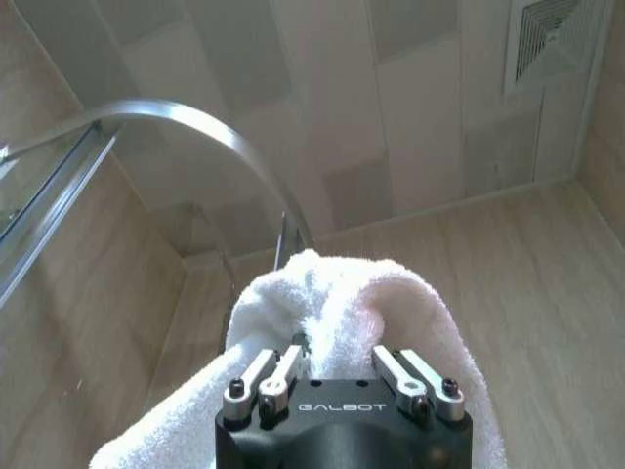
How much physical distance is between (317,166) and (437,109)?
57.3cm

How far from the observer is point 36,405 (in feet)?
3.550

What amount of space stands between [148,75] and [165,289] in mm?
848

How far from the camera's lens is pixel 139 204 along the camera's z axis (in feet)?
5.592

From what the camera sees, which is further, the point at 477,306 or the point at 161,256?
the point at 161,256

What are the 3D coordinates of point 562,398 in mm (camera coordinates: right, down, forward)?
(818, 395, 1051)

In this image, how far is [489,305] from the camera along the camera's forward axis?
1295 millimetres

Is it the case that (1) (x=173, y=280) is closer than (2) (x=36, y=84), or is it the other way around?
(2) (x=36, y=84)

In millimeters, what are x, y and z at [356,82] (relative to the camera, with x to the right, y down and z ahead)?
(169, -497, 1335)

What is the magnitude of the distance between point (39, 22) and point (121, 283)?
0.869 metres

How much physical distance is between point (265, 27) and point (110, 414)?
1.351 meters

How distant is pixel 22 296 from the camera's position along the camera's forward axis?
1.107m

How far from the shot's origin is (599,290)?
1193mm

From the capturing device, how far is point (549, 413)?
103.9 cm

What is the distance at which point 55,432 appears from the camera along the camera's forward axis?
111.9 cm

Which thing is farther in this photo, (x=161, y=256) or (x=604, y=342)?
(x=161, y=256)

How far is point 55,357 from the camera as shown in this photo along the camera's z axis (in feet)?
3.831
